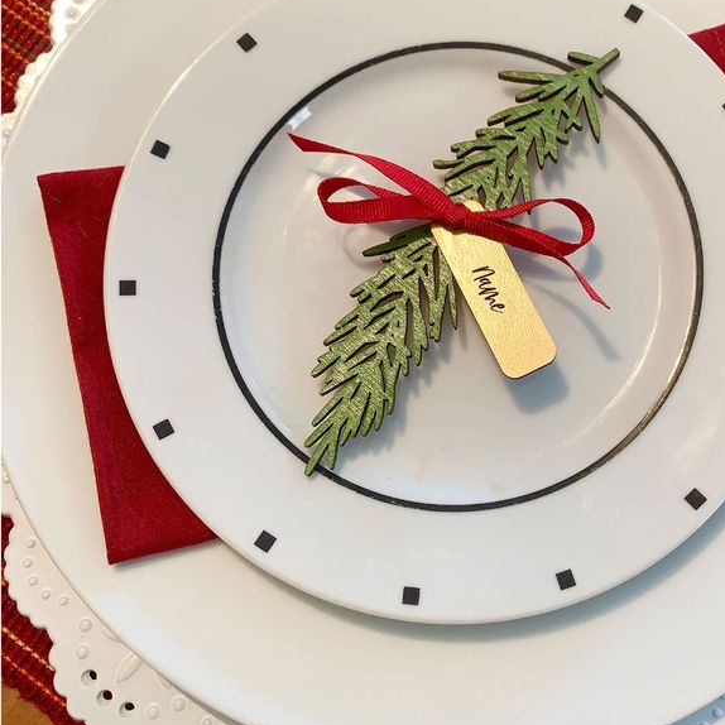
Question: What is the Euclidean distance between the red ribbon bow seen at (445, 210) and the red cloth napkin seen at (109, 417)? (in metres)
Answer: about 0.116 metres

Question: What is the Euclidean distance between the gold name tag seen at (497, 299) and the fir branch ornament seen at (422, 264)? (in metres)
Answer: about 0.025 metres

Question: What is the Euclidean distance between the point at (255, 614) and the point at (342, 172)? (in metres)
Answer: about 0.135 metres

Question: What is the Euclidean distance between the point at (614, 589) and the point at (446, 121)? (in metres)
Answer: about 0.149 metres

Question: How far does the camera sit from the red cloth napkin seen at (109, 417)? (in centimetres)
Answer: about 38.6 centimetres

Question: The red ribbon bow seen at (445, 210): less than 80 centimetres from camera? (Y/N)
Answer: Y

